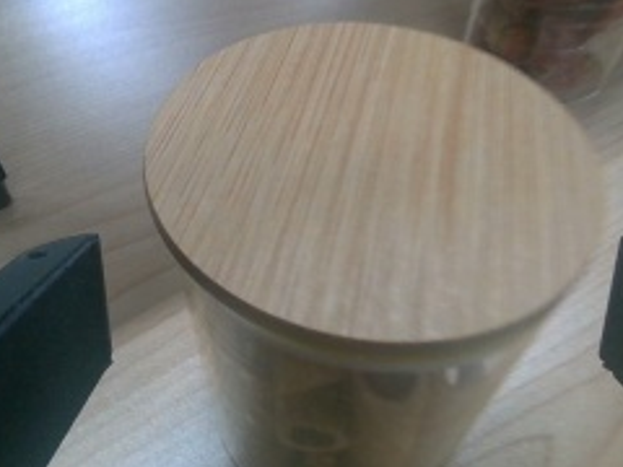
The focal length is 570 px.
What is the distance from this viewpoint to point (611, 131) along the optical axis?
215mm

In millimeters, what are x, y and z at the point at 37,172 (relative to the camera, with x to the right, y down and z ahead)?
(-91, -20, 187)

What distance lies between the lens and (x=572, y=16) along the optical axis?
0.667 feet

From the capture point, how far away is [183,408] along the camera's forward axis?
13.7 cm

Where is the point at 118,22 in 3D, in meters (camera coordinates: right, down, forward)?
(-0.089, -0.097, 0.256)

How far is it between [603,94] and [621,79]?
0.018 m

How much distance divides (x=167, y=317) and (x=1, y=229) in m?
0.062

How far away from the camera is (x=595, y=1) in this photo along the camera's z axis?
197 mm

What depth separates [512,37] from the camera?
22.0cm

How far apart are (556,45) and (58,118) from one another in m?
0.189

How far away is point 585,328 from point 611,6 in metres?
0.118

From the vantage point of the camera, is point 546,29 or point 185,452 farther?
point 546,29

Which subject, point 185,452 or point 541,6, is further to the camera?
point 541,6

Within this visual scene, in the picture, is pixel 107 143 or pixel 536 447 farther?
pixel 107 143

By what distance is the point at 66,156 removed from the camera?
0.631 ft

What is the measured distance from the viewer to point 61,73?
0.742 feet

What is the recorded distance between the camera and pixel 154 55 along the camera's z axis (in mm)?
238
